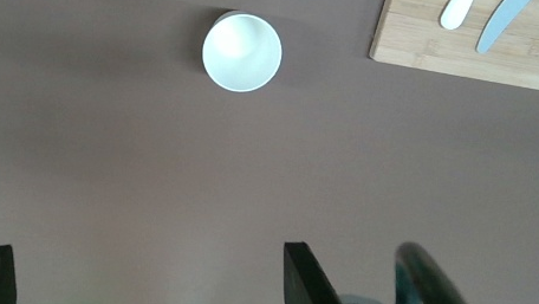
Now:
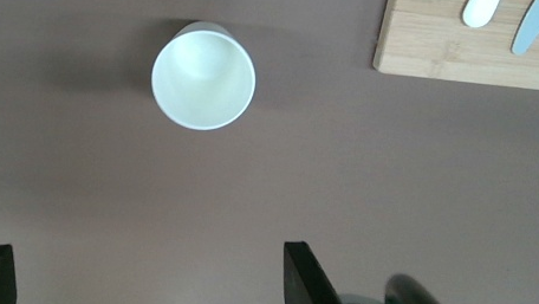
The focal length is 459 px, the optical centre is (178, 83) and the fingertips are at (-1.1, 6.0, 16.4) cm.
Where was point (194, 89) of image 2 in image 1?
[231, 58]
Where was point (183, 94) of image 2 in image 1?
[223, 61]
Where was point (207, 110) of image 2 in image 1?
[242, 76]
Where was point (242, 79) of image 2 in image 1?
[271, 54]
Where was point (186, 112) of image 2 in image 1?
[226, 76]
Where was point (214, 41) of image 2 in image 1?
[250, 25]
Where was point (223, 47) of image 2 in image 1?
[257, 30]
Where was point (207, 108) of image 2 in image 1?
[241, 74]
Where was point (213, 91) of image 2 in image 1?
[246, 62]
